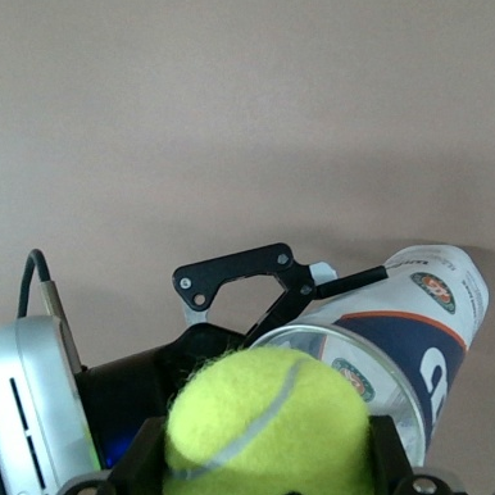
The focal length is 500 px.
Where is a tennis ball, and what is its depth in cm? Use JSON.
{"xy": [268, 478], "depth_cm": 11.8}
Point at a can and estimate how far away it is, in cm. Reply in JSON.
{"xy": [396, 336], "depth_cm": 19.2}
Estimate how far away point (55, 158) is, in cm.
53.9
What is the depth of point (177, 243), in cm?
47.8
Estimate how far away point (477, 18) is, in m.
0.320
